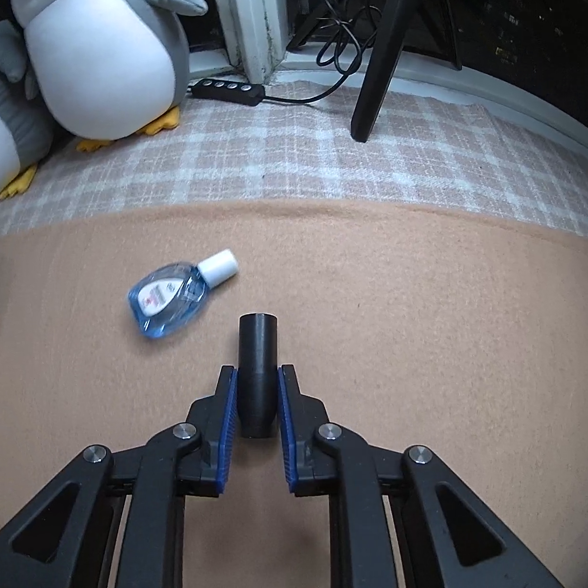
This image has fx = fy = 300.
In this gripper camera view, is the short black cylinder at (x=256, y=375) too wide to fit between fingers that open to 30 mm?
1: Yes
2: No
2
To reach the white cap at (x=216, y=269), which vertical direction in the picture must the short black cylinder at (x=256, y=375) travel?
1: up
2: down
1
